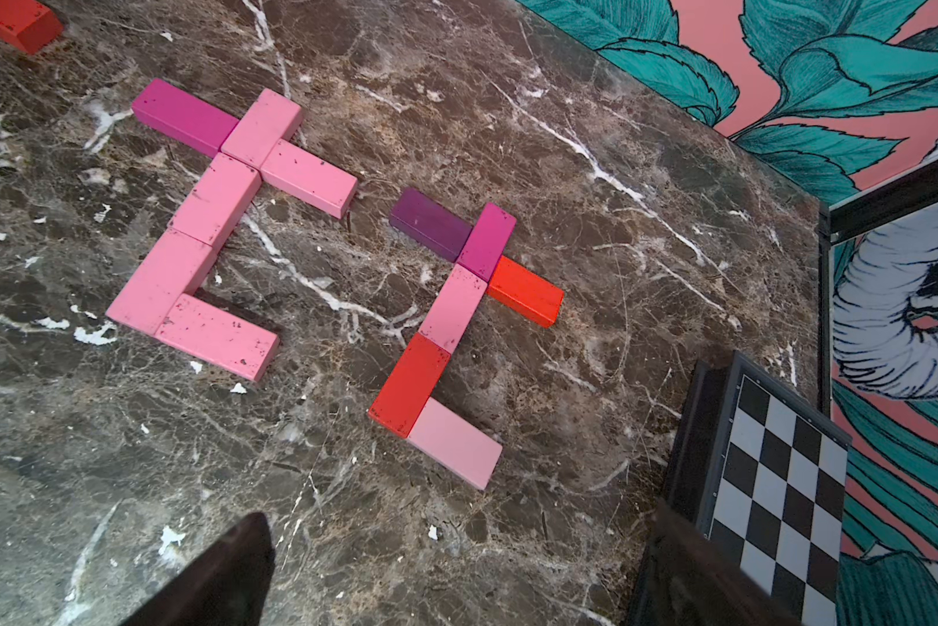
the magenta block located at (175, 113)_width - 3.1 centimeters
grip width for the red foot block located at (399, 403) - 2.9 centimeters
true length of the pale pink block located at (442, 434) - 5.9 centimeters
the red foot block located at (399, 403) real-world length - 6.0 centimeters
